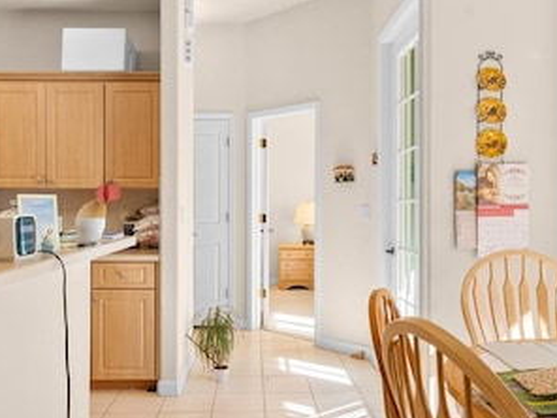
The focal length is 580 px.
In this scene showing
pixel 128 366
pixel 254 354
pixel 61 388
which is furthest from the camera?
pixel 254 354

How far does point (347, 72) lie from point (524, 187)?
2.20m

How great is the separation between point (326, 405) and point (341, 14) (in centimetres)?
318

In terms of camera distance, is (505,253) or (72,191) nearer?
(505,253)

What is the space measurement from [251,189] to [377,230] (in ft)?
4.90

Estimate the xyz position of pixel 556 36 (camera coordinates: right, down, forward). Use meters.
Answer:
(1.45, -0.90, 3.15)

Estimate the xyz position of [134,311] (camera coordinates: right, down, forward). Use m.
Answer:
(-0.98, 0.70, 3.88)

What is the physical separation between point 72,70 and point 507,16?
2.82 m

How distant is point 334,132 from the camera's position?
200 inches

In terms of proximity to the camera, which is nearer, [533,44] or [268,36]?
[533,44]

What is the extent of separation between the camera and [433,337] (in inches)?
36.2

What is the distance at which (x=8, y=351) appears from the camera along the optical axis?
1.84 meters

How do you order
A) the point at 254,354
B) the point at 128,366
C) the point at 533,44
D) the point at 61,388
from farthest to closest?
the point at 254,354 → the point at 128,366 → the point at 533,44 → the point at 61,388

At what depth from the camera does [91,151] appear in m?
4.10

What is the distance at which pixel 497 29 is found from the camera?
10.4 feet

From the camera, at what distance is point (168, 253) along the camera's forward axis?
3.86 metres

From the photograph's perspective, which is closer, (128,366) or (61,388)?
(61,388)

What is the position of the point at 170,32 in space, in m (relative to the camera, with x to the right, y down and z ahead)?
(-0.72, -1.15, 3.80)

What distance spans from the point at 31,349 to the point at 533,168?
260 cm

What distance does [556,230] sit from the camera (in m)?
3.16

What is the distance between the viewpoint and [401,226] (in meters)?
4.33

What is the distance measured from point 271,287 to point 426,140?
5.88 metres

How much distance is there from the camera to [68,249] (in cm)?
210
